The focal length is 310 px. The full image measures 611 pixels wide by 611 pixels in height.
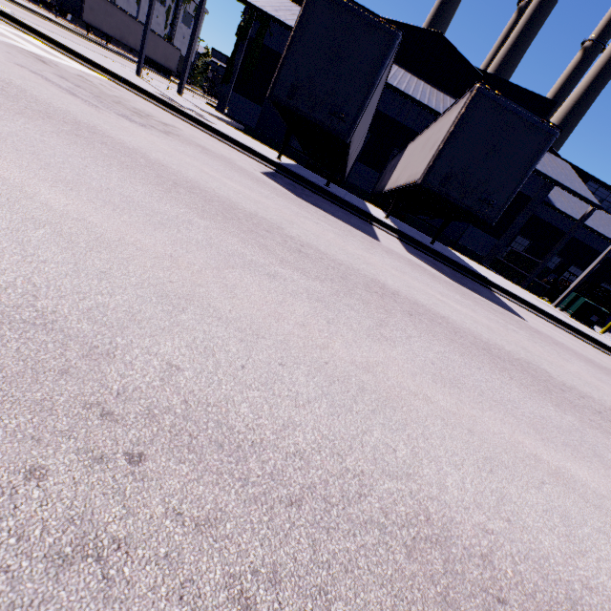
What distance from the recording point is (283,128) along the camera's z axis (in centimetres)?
2311

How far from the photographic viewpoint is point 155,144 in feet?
18.4

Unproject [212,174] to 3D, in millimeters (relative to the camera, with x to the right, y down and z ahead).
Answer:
(-1756, -2476, 5762)

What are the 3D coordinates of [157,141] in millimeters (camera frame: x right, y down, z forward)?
(-2853, -3147, 5871)

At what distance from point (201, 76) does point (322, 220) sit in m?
89.8

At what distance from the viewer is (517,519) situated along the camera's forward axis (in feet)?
5.98

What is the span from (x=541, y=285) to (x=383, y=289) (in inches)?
755

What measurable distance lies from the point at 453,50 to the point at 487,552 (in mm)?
26769

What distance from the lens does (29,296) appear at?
152 centimetres

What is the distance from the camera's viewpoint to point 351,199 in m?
13.1

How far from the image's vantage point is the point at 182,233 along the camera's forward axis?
2975 millimetres

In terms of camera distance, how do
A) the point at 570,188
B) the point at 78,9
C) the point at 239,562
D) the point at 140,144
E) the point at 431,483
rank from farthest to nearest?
the point at 78,9 → the point at 570,188 → the point at 140,144 → the point at 431,483 → the point at 239,562

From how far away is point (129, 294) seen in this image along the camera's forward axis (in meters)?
1.88

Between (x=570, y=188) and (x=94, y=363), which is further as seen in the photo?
(x=570, y=188)

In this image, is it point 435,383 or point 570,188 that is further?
point 570,188

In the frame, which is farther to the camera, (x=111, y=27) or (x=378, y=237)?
(x=111, y=27)

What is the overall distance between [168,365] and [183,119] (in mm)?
11773

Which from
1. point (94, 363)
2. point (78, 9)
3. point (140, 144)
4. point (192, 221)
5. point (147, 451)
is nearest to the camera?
point (147, 451)

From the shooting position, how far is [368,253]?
6.38 m

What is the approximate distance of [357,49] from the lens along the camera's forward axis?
26.2 ft

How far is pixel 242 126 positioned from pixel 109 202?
2365cm

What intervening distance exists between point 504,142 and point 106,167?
9702mm

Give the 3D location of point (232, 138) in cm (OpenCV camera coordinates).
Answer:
(-262, -597, 1095)
